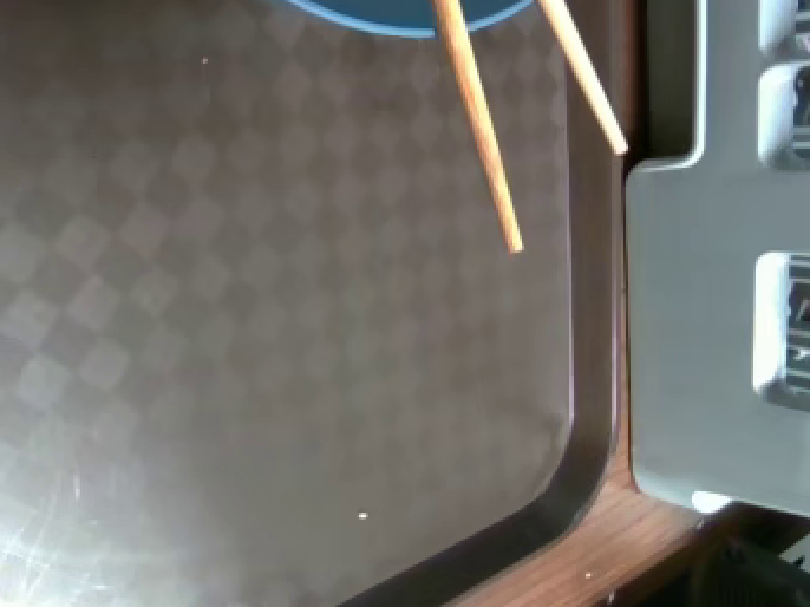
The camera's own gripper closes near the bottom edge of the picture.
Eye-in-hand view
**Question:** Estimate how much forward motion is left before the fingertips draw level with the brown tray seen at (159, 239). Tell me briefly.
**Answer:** 5.2 inches.

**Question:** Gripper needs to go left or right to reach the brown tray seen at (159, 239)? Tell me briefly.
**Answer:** Hmm, left.

